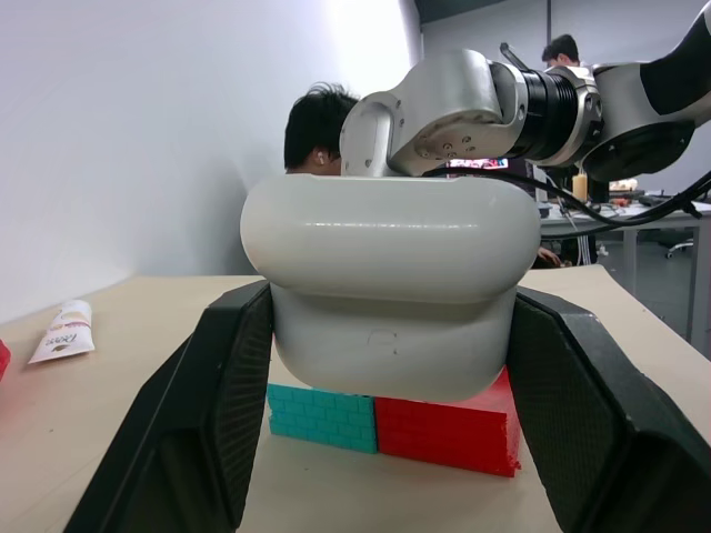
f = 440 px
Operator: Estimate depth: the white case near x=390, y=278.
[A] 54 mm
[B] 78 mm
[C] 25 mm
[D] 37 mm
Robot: [B] 78 mm
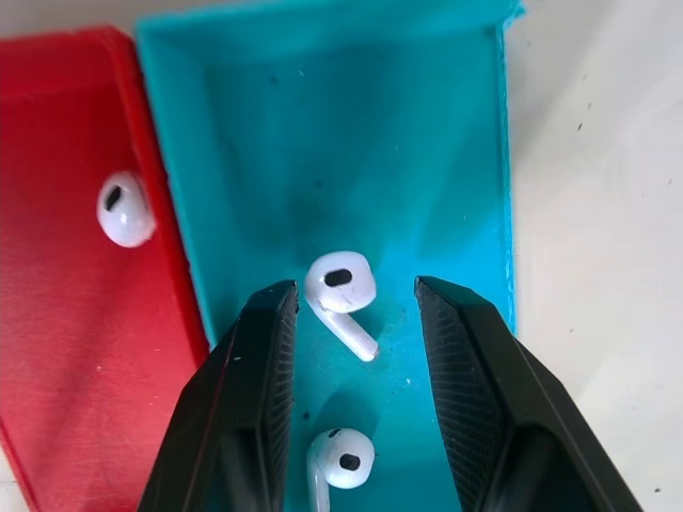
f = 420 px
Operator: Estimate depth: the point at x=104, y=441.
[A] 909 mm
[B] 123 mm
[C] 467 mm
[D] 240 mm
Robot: [B] 123 mm
